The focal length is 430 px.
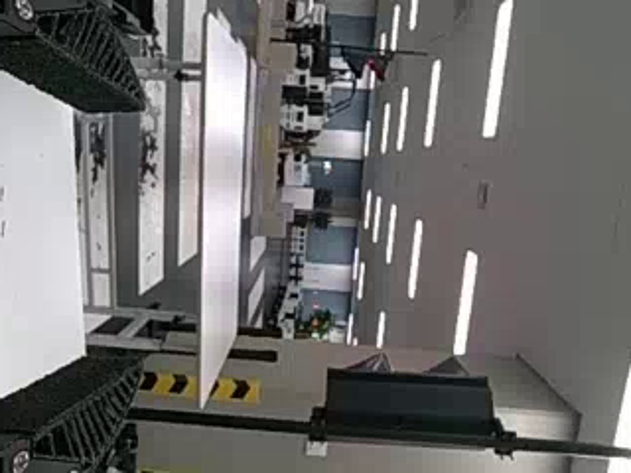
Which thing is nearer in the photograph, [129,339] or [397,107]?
[129,339]

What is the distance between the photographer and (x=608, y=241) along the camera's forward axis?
2405mm

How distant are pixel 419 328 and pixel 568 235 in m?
3.780

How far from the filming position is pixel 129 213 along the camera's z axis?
2405 mm

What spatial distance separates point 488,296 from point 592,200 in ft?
5.282

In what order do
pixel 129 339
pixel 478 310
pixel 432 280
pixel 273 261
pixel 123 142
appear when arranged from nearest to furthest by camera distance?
pixel 129 339 → pixel 123 142 → pixel 478 310 → pixel 432 280 → pixel 273 261

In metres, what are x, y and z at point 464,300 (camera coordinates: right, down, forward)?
(1.533, 0.663, 4.458)

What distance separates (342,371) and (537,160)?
2394 millimetres

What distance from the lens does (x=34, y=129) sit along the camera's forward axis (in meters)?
0.473

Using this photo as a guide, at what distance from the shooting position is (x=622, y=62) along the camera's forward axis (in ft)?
7.894

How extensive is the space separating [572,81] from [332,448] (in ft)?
9.355

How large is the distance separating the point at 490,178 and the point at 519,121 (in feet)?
2.205

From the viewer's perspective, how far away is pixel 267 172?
731.3 cm

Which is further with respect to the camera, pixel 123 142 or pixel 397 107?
pixel 397 107

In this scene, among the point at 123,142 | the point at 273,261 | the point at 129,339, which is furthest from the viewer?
the point at 273,261

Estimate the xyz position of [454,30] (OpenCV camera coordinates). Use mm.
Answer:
(1867, -2781, 5766)

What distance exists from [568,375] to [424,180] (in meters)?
4.412

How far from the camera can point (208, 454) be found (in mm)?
2621

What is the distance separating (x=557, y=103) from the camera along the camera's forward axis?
3.061m

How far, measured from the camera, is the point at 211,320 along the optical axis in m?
1.426

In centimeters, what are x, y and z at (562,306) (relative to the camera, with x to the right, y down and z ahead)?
(159.5, 45.3, 279.2)

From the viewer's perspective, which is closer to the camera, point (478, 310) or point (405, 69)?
point (478, 310)

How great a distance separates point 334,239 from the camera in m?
13.417
